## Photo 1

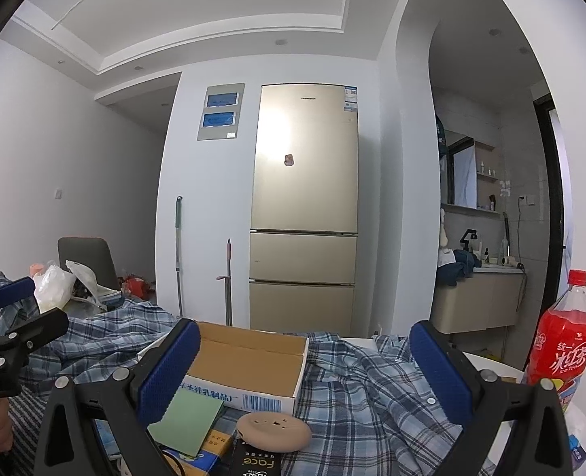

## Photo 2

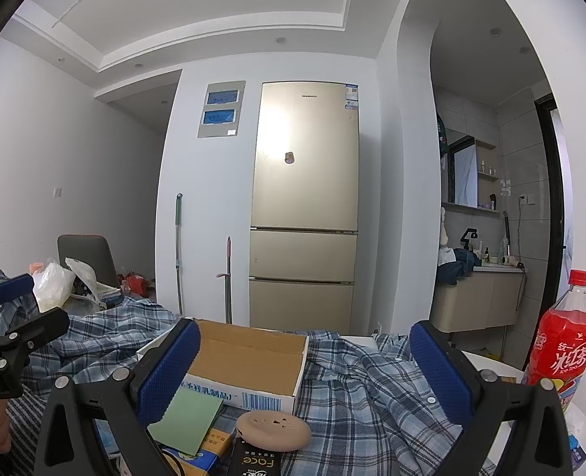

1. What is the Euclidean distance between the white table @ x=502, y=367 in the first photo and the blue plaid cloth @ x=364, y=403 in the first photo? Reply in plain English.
The real-world distance between the white table @ x=502, y=367 in the first photo and the blue plaid cloth @ x=364, y=403 in the first photo is approximately 0.311 m.
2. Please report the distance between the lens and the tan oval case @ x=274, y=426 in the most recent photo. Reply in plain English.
The distance from the camera to the tan oval case @ x=274, y=426 in the most recent photo comes out to 0.207 m.
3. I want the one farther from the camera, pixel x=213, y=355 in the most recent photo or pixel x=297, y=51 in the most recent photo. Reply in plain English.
Of pixel x=213, y=355 in the most recent photo and pixel x=297, y=51 in the most recent photo, the one farther from the camera is pixel x=297, y=51 in the most recent photo.
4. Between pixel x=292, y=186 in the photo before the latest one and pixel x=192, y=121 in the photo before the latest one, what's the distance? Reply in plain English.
Going straight from pixel x=292, y=186 in the photo before the latest one to pixel x=192, y=121 in the photo before the latest one covers 1.210 m.
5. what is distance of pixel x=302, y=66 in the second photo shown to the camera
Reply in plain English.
The distance from the camera to pixel x=302, y=66 in the second photo shown comes out to 1.665 m.
